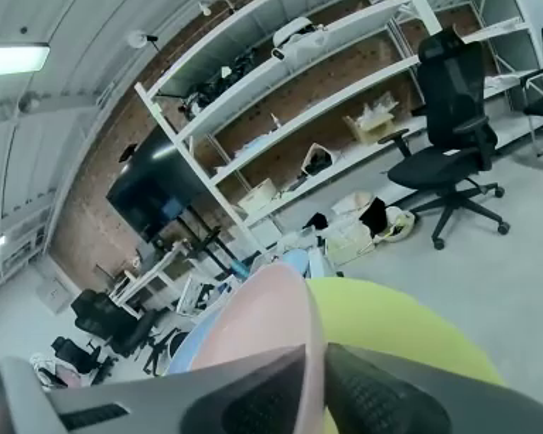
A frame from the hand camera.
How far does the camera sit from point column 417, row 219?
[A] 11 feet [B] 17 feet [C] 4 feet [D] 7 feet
C
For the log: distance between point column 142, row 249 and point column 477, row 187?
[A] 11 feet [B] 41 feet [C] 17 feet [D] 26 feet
A
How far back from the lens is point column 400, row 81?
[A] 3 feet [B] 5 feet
B
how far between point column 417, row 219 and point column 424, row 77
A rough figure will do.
3 feet.
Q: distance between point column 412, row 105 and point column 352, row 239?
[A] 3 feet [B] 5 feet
B
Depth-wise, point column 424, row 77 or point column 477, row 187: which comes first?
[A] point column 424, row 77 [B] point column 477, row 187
B
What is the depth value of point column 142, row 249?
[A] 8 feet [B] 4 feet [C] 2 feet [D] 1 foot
A
